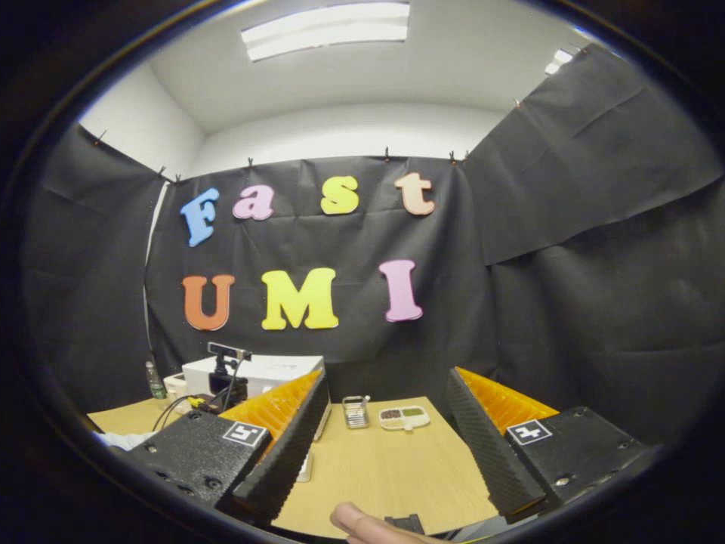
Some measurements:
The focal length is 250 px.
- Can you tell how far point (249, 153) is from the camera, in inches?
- 65 in
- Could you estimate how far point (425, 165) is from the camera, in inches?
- 48 in
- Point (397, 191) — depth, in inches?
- 47 in
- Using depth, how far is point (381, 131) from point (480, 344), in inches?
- 74 in
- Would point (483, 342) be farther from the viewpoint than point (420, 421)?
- yes
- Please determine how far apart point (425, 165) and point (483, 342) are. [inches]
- 44 in
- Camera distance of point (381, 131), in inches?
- 66 in
